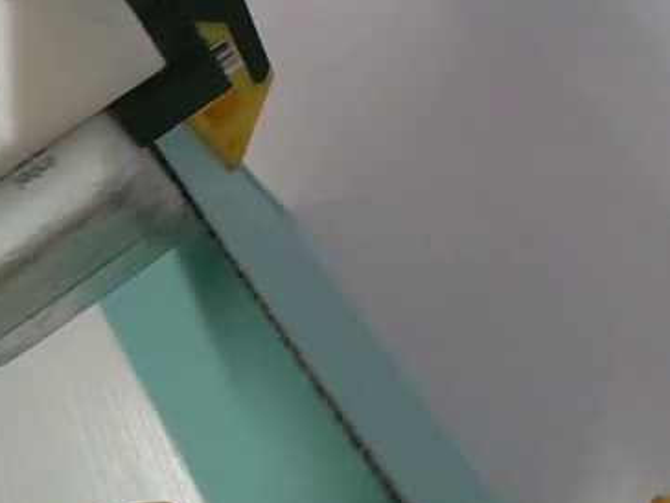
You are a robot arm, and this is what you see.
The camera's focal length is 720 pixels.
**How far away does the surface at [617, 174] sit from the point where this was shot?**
236 millimeters.

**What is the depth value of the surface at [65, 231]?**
102 millimeters.

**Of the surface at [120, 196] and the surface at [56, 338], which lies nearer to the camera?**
The surface at [120, 196].

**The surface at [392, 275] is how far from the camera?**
249 millimeters.

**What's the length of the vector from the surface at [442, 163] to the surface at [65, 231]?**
177 millimeters.

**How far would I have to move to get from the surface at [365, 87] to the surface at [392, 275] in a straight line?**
80 millimeters.

